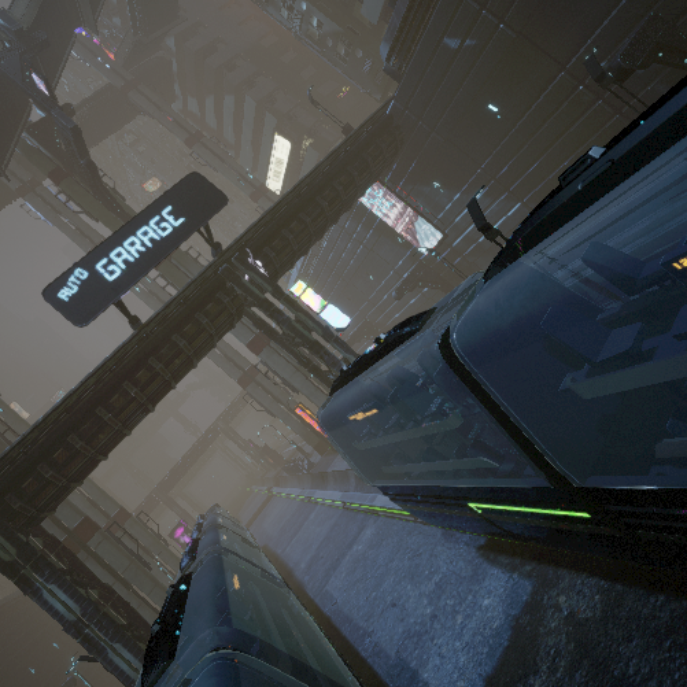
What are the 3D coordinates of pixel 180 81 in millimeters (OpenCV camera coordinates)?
(-20399, -32602, 52517)

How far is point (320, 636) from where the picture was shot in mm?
10499

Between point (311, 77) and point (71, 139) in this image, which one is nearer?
point (71, 139)

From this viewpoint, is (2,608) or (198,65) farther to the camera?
(198,65)

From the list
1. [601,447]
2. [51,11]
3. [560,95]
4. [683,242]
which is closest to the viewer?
[683,242]

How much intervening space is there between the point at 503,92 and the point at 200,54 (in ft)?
137

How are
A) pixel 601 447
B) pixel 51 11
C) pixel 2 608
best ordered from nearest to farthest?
pixel 601 447 → pixel 51 11 → pixel 2 608

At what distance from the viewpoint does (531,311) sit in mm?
6833

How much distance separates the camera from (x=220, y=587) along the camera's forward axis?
11635 millimetres

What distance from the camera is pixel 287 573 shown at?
88.4 feet

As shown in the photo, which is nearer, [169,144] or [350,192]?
[350,192]

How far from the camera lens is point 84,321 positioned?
1466cm

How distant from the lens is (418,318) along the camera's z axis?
8057mm

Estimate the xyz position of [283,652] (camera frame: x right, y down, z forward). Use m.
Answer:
(-0.99, 4.93, 7.03)

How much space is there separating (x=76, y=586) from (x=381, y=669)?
11315 mm

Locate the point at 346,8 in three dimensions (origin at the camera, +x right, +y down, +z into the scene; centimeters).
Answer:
(10, -2650, 3446)

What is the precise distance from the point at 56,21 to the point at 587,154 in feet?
125

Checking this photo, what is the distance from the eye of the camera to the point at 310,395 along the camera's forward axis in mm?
28903

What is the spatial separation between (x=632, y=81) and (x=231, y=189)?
217 feet

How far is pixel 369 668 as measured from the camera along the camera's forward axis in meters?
13.3

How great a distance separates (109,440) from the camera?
16.6 meters

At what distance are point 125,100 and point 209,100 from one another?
10.7 metres

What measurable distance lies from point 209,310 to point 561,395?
15094mm
